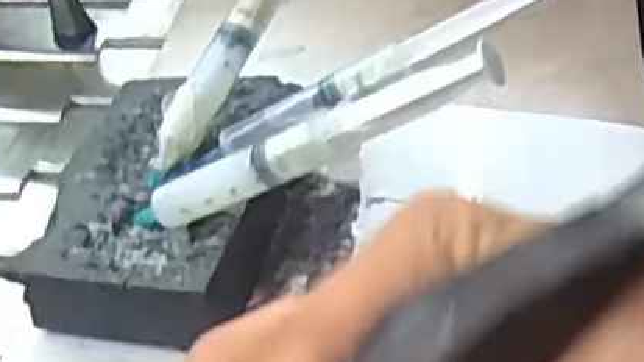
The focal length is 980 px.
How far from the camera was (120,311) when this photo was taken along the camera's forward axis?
13.99 inches

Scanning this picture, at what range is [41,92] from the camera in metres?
0.63

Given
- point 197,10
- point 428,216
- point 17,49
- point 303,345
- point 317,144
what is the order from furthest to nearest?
point 17,49, point 197,10, point 317,144, point 428,216, point 303,345

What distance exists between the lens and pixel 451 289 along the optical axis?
180 millimetres

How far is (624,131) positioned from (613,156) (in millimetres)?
15

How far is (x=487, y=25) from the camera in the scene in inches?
13.86

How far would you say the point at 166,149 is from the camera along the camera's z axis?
0.39 m

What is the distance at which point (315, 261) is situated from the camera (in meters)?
0.40

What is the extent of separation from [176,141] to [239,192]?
0.05 meters

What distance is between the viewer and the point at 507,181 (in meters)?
0.48

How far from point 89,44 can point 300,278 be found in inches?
12.87

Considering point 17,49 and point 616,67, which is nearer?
point 616,67

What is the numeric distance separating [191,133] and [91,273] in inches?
2.76

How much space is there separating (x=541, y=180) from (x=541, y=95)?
0.04 metres

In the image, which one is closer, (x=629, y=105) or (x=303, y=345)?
(x=303, y=345)

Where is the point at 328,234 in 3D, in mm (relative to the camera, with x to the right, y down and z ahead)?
(3, 22, 407)

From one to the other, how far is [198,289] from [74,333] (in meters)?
0.06

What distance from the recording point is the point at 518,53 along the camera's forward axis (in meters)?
0.48

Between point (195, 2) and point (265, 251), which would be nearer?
point (265, 251)

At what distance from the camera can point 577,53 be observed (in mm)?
496

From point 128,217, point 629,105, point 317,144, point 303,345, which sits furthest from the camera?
point 629,105

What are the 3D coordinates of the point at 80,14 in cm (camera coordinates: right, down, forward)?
(-15.2, -10.4, 62.9)

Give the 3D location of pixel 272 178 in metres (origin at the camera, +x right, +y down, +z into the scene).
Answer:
(-0.017, -0.001, 0.339)
